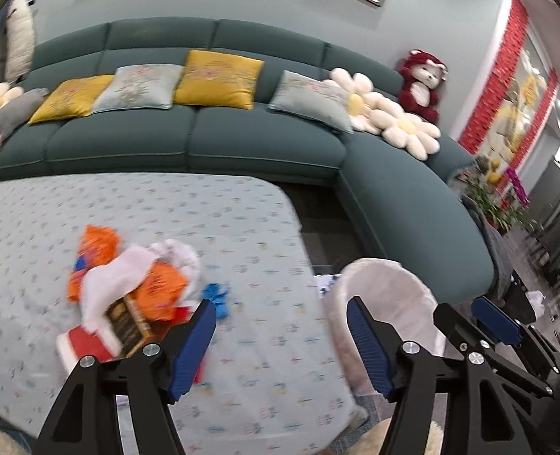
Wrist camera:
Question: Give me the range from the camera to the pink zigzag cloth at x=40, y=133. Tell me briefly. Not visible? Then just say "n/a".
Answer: n/a

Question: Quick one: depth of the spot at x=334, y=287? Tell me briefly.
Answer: The z-distance from the camera to the spot at x=334, y=287 is 38.6 centimeters.

